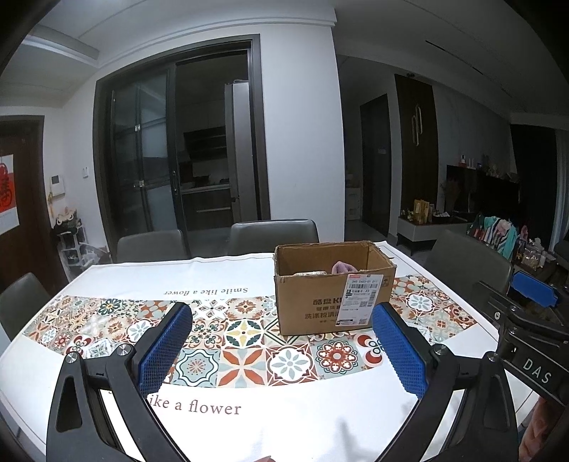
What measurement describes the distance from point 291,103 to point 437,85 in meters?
2.503

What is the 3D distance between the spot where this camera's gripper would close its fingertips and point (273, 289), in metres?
0.490

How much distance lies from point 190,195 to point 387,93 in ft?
11.112

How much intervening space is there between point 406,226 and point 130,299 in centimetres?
271.0

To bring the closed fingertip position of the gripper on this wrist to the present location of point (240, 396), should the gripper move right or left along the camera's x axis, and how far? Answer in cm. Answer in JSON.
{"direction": "left", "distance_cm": 6.8}

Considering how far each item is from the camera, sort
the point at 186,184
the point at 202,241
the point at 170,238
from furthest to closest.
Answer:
1. the point at 186,184
2. the point at 202,241
3. the point at 170,238

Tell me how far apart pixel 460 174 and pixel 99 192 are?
422.9 cm

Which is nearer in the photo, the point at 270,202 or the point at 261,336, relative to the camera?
the point at 261,336

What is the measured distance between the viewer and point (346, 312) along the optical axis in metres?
0.405

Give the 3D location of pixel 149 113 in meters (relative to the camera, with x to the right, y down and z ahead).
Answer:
(-1.109, -1.079, 1.351)

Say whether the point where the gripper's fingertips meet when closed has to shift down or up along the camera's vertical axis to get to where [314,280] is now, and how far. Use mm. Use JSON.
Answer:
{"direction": "down", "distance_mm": 34}

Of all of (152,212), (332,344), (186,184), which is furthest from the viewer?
(186,184)

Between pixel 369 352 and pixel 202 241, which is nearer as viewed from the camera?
pixel 369 352

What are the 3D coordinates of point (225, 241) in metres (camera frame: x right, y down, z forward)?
(-0.799, 0.001, 3.065)

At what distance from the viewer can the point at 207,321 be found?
1.588 ft

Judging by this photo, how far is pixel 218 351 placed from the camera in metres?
0.393

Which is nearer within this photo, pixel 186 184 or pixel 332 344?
pixel 332 344

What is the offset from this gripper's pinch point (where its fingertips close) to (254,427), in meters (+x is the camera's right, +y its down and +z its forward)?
(-0.040, 0.242, 0.106)

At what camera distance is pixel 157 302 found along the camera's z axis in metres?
0.554

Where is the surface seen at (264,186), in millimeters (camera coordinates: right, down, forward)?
(-130, -403, 1566)

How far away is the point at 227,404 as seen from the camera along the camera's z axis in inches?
10.82

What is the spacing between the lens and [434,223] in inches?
86.68

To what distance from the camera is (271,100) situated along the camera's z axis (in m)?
1.338

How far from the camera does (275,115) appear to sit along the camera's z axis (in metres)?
1.380

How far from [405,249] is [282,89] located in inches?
89.12

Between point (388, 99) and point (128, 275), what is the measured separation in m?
3.275

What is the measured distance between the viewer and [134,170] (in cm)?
150.9
